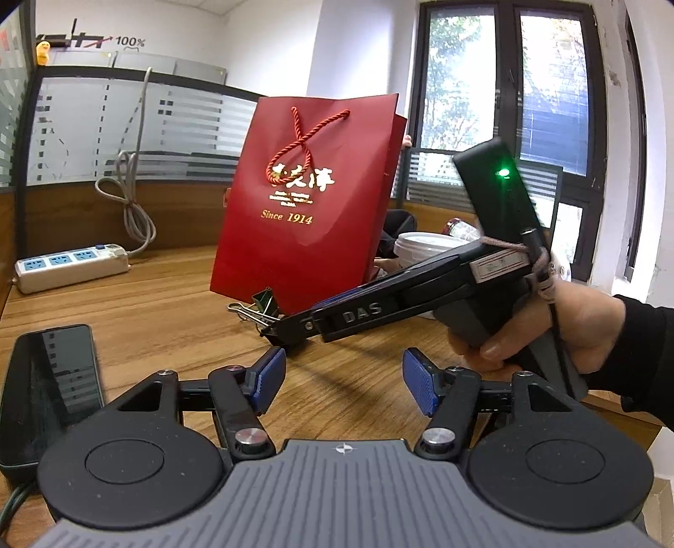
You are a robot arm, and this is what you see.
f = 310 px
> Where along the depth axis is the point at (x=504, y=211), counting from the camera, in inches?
About 6.4 in from the camera.
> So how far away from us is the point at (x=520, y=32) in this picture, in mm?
About 1398 mm from the camera.
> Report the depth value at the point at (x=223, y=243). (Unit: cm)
Roughly 37.1 cm from the viewpoint.
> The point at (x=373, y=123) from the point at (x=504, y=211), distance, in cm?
Somewhere around 21.5 cm.
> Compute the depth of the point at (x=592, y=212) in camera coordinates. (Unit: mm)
I'd say 1374 mm.
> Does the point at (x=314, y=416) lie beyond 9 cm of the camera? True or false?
True
